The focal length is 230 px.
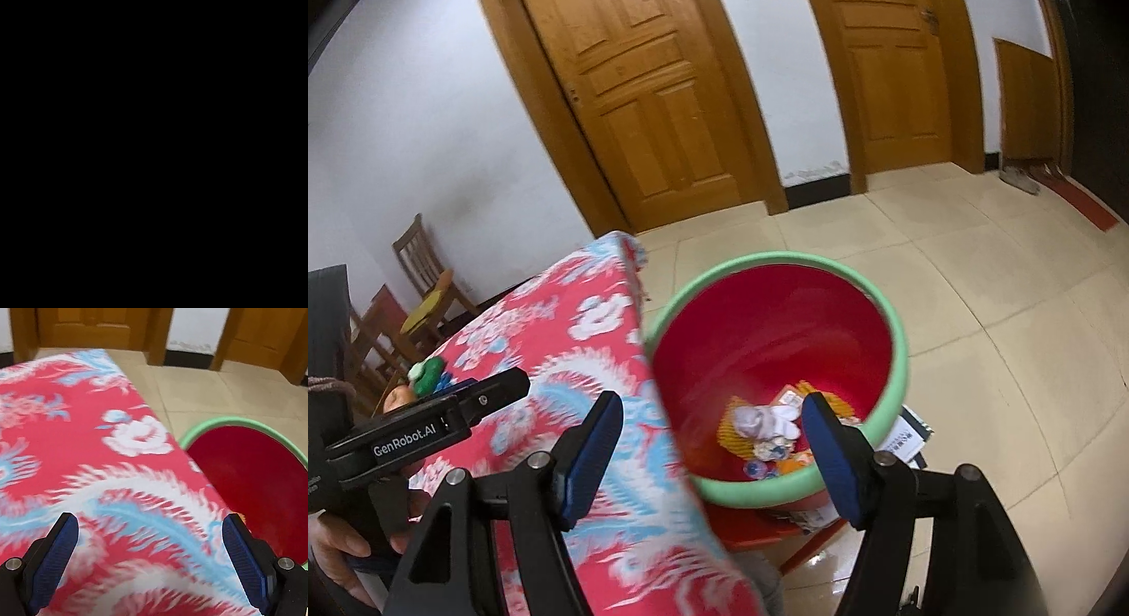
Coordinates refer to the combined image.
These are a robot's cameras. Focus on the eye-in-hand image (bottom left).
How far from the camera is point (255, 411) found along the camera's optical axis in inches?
52.40

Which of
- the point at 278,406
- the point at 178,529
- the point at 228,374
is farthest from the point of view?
the point at 228,374

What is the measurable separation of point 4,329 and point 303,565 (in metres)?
1.625

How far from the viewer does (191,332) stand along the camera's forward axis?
1302 millimetres

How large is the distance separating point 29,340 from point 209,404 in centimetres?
124.9

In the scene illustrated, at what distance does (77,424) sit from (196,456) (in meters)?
0.183

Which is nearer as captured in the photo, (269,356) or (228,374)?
(228,374)

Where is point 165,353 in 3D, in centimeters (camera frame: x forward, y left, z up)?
(139.9, -7.7, 70.5)

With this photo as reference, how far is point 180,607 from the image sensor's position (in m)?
0.150

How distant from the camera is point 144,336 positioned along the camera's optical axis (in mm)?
1475

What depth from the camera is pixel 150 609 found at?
14.7 centimetres

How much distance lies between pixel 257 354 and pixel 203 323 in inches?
29.51

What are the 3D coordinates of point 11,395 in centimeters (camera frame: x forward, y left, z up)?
(26.7, 19.6, 9.0)

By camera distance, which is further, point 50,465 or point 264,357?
point 264,357

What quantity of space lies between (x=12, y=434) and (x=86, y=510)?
0.129 m

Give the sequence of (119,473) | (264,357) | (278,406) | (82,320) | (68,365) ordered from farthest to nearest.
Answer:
(264,357) → (278,406) → (82,320) → (68,365) → (119,473)

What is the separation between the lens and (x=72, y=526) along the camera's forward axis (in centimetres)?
11.0

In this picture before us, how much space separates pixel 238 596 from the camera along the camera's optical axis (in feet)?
0.521

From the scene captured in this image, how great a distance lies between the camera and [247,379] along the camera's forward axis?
1583 mm

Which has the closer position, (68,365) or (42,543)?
(42,543)

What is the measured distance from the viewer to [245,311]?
4.523ft

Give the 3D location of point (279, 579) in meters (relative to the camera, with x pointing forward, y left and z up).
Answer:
(0.068, -0.045, -0.043)

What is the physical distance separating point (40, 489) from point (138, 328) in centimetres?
155.8
